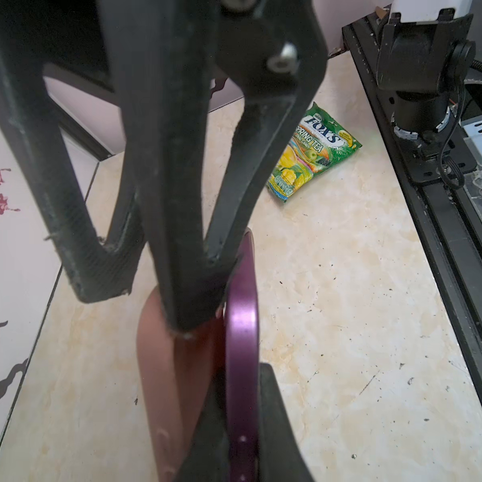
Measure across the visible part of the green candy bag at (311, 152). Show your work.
True span ≈ 15.0 cm
Opposite edges: (274, 193), (338, 123)
Apparent span = sqrt((338 - 274)^2 + (193 - 123)^2) = 95 px
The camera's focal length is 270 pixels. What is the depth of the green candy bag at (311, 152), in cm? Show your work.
Depth = focal length * true span / apparent span = 270 * 15.0 / 95 = 42.6 cm
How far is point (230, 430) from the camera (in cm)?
6.3
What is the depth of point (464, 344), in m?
0.27
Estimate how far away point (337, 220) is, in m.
0.38
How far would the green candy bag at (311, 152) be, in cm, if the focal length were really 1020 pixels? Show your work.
Depth = focal length * true span / apparent span = 1020 * 15.0 / 95 = 161.1 cm
